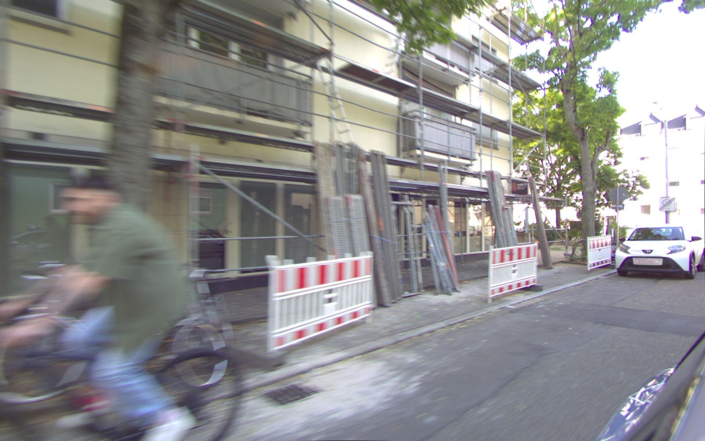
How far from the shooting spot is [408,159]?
9577 mm

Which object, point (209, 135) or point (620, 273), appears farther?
point (620, 273)

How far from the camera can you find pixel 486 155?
1423 cm

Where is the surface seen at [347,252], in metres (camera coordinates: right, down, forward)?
(-0.01, 0.61, 6.38)

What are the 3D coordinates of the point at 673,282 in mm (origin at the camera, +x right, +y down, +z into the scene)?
(8184, 1589, 9151)

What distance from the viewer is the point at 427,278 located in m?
9.40

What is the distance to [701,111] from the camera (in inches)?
1529

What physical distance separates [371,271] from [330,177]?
1.87 m

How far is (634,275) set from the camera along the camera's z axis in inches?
419

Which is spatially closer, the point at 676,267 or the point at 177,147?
the point at 177,147

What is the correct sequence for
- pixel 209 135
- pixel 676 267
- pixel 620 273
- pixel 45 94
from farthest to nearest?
pixel 620 273 > pixel 676 267 > pixel 209 135 > pixel 45 94

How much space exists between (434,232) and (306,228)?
3079 mm

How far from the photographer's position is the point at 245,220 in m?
7.86

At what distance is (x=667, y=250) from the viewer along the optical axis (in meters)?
10.00

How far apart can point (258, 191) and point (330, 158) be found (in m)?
2.15

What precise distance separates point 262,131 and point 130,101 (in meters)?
4.17

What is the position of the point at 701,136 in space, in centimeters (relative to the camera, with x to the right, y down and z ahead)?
(3742, -813, 3853)

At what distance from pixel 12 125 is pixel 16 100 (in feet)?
2.75

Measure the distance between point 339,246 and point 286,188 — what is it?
2.81 metres

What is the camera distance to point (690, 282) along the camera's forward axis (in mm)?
9037

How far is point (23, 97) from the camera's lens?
15.5 ft

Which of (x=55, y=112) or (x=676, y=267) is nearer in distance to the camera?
(x=55, y=112)

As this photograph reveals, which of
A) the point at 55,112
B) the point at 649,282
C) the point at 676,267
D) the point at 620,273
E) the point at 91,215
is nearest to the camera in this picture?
the point at 91,215
